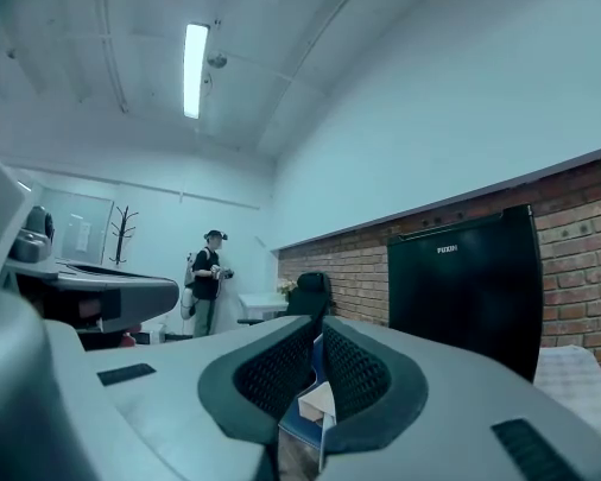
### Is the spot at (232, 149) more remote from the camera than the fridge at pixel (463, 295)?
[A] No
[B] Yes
[B]

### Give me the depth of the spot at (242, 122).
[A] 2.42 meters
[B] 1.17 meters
[A]

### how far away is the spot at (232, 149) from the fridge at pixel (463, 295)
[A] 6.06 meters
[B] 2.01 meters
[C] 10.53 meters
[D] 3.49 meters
[D]

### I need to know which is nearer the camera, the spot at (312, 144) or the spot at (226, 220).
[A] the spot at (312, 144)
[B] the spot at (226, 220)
[A]

